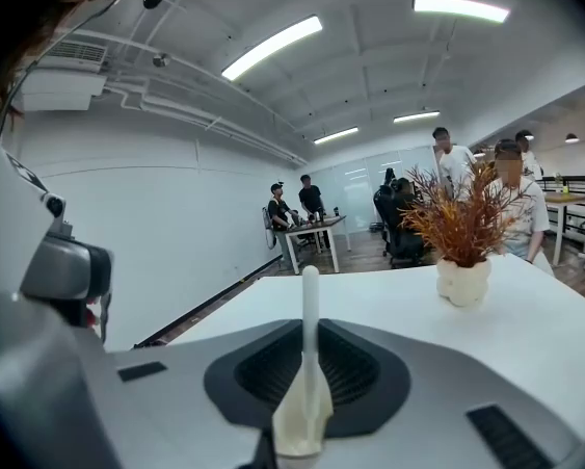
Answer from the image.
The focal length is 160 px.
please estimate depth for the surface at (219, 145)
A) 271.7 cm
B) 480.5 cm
A) 271.7 cm
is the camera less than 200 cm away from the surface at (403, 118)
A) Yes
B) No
B) No
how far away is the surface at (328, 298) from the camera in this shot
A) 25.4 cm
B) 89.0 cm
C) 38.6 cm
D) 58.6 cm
C) 38.6 cm
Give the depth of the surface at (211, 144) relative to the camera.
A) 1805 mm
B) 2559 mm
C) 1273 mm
B) 2559 mm
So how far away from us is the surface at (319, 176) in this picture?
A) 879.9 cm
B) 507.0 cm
B) 507.0 cm
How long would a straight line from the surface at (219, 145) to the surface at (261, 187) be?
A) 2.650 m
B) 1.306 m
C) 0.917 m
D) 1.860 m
B) 1.306 m
